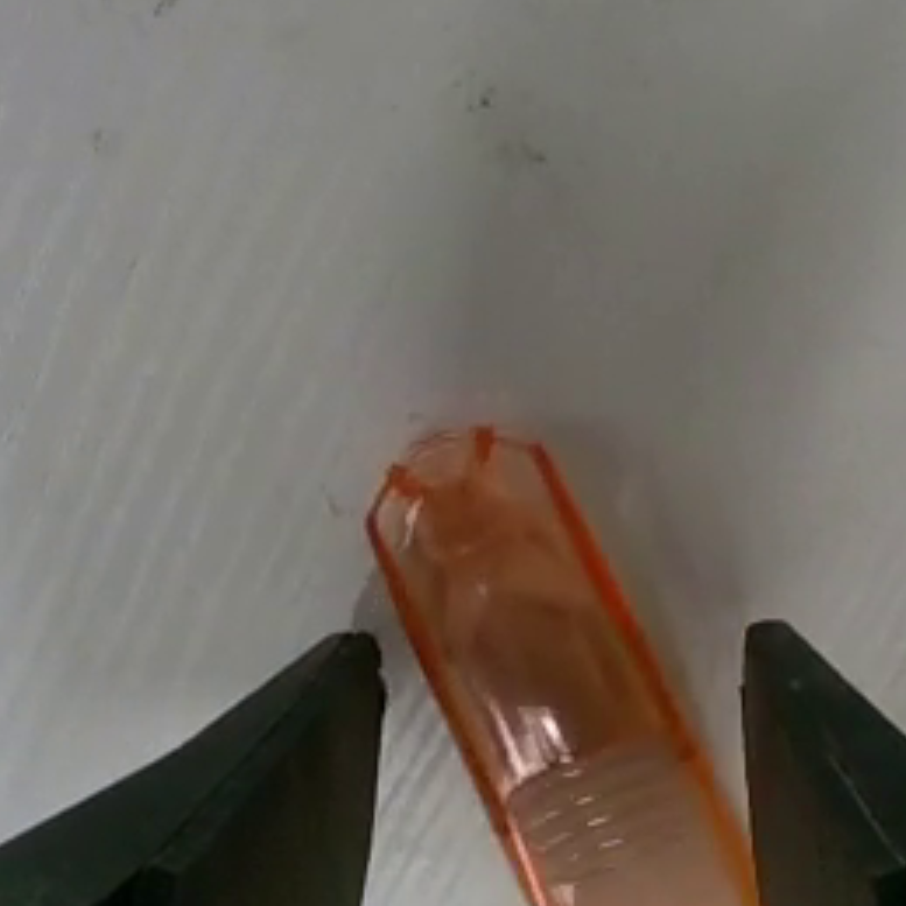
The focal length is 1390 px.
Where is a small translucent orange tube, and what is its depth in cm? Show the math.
Location: (550, 750)
Opposite edges: (480, 793), (680, 702)
Apparent size = √((680 - 480)² + (793 - 702)²) = 220 px
True size ≈ 2.4 cm
Depth = focal length · true size / apparent size = 1390 · 2.4 / 220 = 15.2 cm
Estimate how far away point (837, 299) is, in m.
0.146
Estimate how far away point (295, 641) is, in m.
0.149
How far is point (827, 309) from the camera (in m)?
0.147
